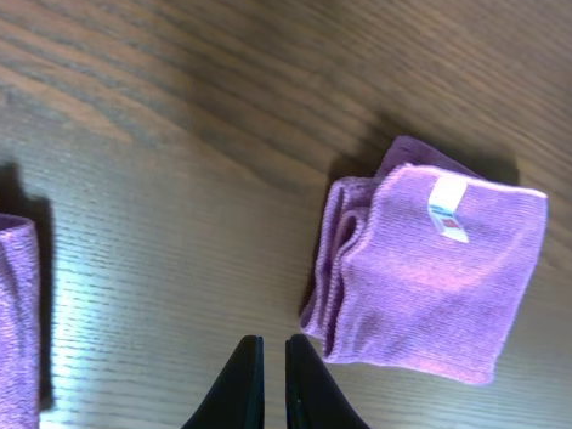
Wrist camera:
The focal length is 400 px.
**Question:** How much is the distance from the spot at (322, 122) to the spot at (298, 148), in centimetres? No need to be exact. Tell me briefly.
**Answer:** Just about 2 cm.

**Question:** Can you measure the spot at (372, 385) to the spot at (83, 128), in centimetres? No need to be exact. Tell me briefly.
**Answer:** Around 25 cm, point to point.

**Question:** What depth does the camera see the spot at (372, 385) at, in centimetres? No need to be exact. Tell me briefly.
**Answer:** That's 29 cm.

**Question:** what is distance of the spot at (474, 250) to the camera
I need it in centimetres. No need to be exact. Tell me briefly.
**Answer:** Approximately 24 cm.

